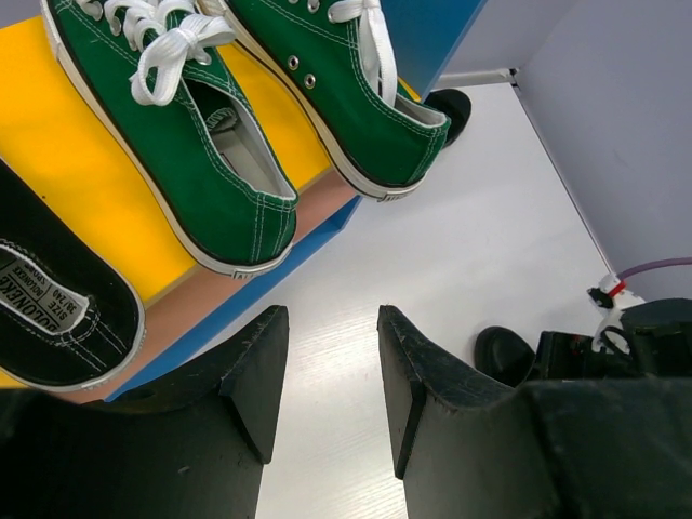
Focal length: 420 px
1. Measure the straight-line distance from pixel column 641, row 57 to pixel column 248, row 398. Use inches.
30.8 in.
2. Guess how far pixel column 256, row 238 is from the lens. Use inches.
8.5 in.
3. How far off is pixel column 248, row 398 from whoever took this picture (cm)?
9.4 cm.
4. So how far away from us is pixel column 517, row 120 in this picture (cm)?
76.5 cm.
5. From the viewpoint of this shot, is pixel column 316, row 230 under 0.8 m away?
Yes.
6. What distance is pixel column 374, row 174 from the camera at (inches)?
10.8 in.
